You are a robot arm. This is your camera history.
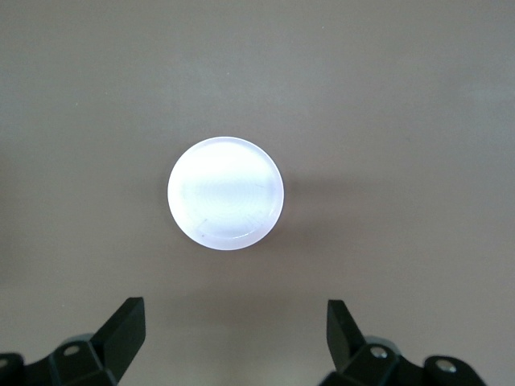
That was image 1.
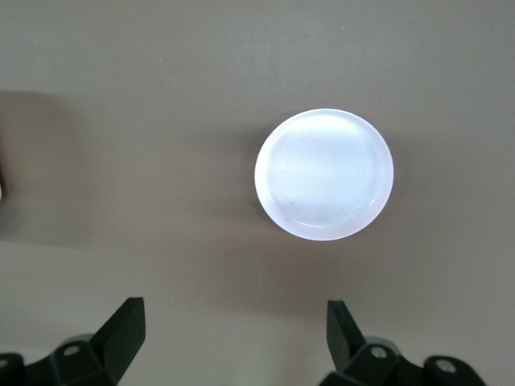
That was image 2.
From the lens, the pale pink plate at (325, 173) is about 43.3 cm away.
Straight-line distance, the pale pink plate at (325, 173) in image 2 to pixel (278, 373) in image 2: 37.7 cm.
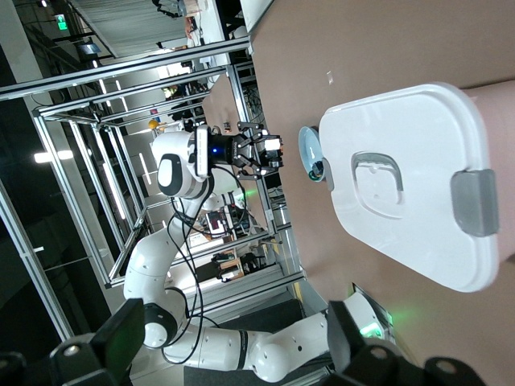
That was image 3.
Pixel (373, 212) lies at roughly 48.0 cm from the camera.
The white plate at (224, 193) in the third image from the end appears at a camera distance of 51.2 cm.
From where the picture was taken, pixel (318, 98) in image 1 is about 49.0 cm away.
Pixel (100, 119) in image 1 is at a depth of 48.7 cm.
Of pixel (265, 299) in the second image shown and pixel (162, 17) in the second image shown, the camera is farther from pixel (265, 299) in the second image shown.
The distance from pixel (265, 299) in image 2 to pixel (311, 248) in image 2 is 12.0 cm.
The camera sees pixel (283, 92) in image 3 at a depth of 115.3 cm.
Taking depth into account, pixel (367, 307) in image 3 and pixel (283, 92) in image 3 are 79.0 cm apart.
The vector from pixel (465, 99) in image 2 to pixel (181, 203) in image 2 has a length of 41.2 cm.
